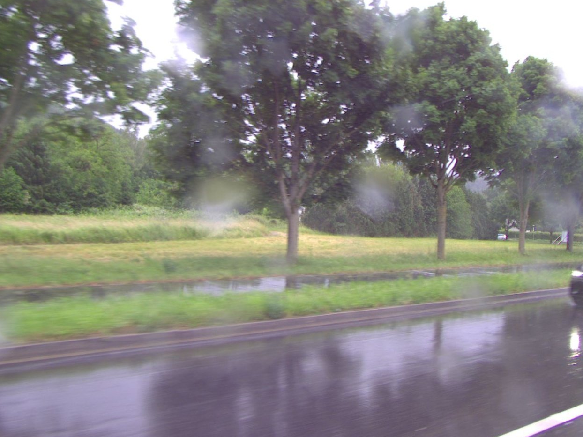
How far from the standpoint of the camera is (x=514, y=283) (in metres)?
12.9

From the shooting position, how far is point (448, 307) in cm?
1074

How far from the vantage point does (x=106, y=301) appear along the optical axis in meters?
7.23

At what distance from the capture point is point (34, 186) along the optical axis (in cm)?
5518

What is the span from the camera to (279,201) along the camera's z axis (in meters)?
16.4

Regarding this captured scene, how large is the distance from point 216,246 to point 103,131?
448 inches

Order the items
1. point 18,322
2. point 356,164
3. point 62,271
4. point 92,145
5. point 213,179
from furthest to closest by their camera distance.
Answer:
1. point 92,145
2. point 356,164
3. point 213,179
4. point 62,271
5. point 18,322

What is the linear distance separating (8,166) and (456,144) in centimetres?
5049

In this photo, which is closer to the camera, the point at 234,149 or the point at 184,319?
the point at 184,319

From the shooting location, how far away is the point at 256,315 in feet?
24.8

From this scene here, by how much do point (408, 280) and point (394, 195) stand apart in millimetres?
63131

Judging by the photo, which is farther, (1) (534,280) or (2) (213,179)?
(2) (213,179)

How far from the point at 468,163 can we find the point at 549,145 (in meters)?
5.95

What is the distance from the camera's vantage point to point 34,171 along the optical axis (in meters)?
56.3

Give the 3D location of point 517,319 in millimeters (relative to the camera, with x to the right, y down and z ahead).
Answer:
(14054, 6086, 28868)

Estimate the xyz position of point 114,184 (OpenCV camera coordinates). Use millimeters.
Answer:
(-26668, -4932, 68892)

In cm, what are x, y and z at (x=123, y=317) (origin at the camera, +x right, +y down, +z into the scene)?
(-237, 133, 638)

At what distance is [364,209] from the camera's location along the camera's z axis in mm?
67986

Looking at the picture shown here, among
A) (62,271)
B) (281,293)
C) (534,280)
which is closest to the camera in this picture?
(281,293)

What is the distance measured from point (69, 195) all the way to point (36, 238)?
40009 millimetres

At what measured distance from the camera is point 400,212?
72.5 m

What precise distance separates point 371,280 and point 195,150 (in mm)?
9316

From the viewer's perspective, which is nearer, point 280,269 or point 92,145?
point 280,269
